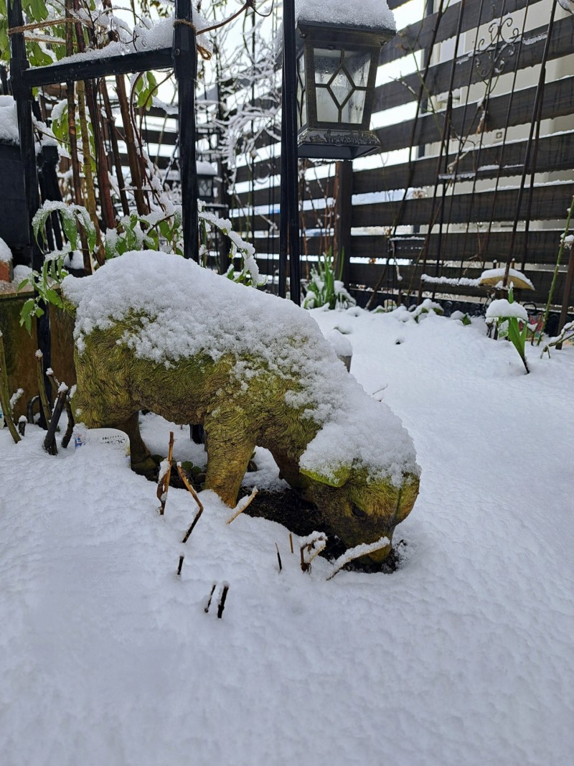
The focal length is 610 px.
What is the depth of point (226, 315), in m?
0.63
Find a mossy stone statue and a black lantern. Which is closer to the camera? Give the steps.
Mossy stone statue: pixel (237, 389), depth ≈ 61.6 cm
Black lantern: pixel (336, 89), depth ≈ 106.3 cm
Compare the depths: 61.6 < 106.3
Closer: mossy stone statue
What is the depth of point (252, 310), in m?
0.64
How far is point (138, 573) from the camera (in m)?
0.53
